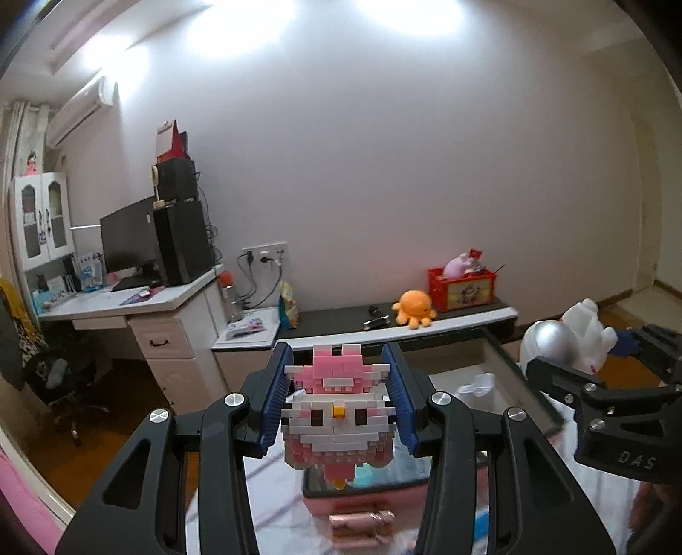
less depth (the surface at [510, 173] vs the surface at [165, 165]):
surface at [165, 165]
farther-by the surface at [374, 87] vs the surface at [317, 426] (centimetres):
100.6
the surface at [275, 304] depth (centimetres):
141.4
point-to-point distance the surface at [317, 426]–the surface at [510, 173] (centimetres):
168.3
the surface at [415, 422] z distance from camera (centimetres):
7.0
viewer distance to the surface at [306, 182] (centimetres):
123.9
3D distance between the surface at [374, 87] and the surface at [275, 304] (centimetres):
129.5
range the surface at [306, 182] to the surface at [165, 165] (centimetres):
70.5
